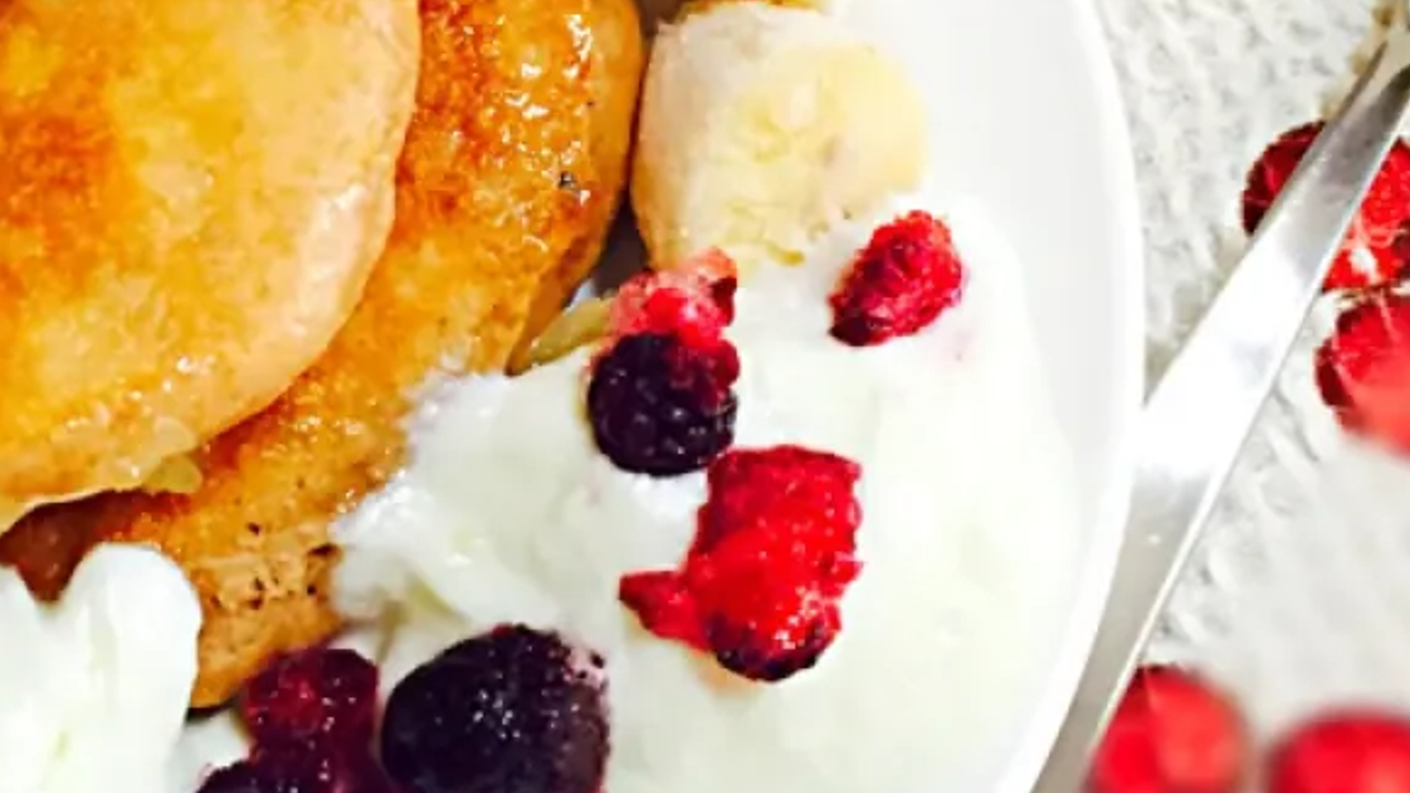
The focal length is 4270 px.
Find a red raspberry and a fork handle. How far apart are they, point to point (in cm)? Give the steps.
Red raspberry: at (759, 562), depth ≈ 36.4 cm
Fork handle: at (1138, 601), depth ≈ 39.1 cm
Difference across the image ≈ 3.7 cm
Depth difference = 39.1 − 36.4 = 2.7 cm
Distance = √(difference across the image² + depth difference²) = √(3.7² + 2.7²) = 4.6 cm
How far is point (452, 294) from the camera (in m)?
0.38
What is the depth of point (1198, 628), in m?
0.40
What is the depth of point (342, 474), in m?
0.38
